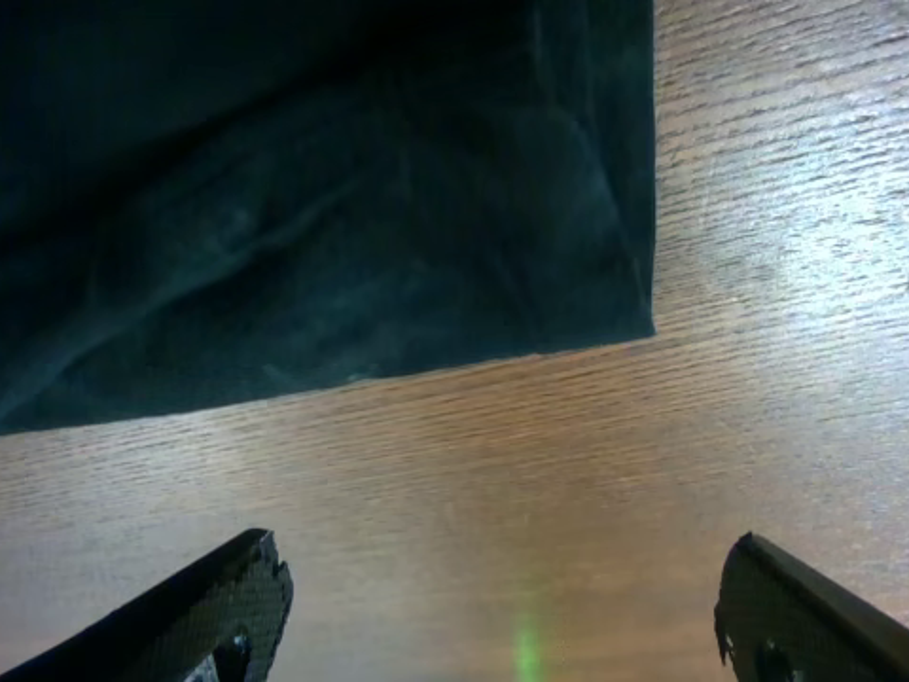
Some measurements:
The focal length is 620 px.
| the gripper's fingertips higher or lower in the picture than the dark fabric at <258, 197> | Lower. |
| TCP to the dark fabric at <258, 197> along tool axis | 3.8 cm. |
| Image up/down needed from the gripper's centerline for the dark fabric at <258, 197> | Up. |
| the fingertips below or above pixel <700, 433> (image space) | Below. |
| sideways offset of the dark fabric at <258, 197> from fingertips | 4.4 cm left. |
